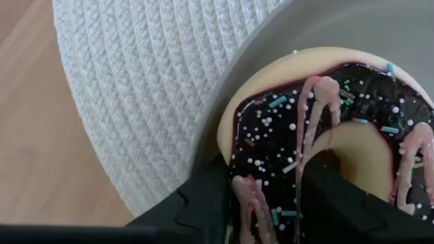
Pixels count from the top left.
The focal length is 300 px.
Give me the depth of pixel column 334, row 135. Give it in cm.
~9.0 cm.

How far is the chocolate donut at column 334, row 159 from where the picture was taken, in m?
~0.103 m.

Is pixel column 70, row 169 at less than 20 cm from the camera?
Yep.

